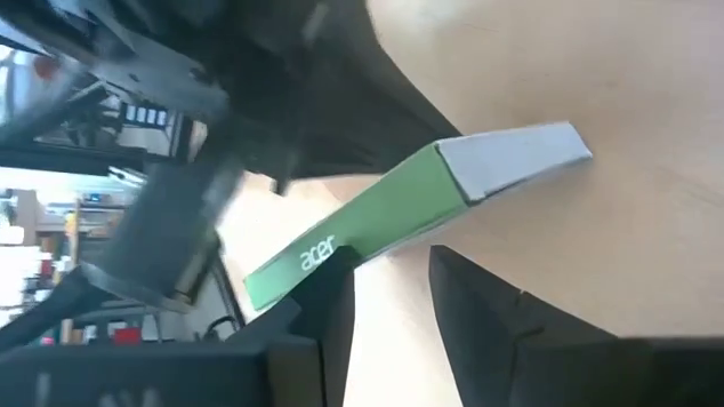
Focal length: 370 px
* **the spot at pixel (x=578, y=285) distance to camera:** 12.3 cm
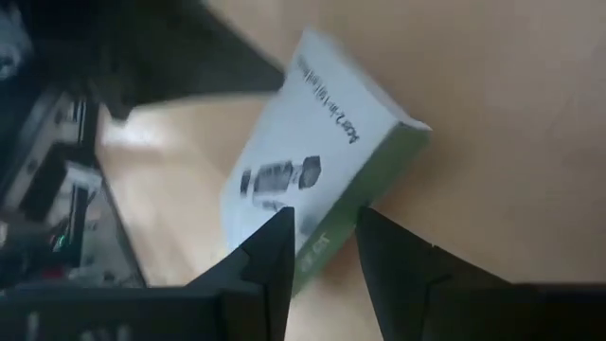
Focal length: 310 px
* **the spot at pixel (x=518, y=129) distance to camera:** 9.3 cm
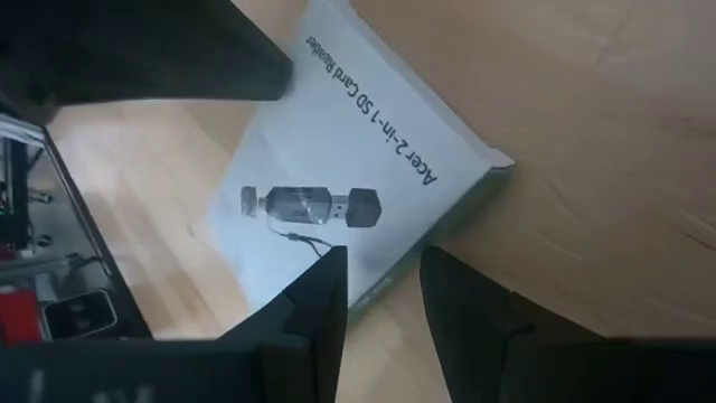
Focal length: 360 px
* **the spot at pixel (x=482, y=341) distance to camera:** 7.2 cm
